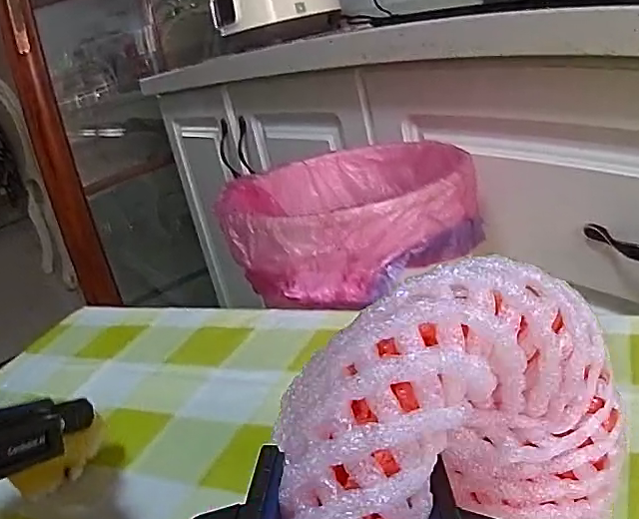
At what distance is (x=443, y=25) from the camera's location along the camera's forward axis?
0.558m

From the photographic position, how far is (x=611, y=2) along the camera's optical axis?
0.466m

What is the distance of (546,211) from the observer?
578 mm

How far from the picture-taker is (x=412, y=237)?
1.643 ft

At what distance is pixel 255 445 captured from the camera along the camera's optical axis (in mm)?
349

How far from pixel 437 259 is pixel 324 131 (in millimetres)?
394

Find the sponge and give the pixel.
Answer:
(42,472)

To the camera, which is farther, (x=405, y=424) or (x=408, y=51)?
(x=408, y=51)

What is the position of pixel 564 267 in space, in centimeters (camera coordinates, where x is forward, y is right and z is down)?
(58.5, 24.5, 0.5)

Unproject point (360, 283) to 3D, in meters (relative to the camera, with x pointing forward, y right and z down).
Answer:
(0.501, 0.034, 0.020)

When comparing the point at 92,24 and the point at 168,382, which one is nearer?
the point at 168,382

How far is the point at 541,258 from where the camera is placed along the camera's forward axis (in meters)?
0.608

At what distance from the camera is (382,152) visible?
0.687 metres

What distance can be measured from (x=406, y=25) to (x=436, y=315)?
55.8 centimetres

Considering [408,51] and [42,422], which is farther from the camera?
[408,51]

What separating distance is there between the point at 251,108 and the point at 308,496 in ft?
3.133

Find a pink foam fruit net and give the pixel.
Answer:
(463, 396)

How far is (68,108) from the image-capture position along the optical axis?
141.3 cm

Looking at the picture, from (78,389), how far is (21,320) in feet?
7.387
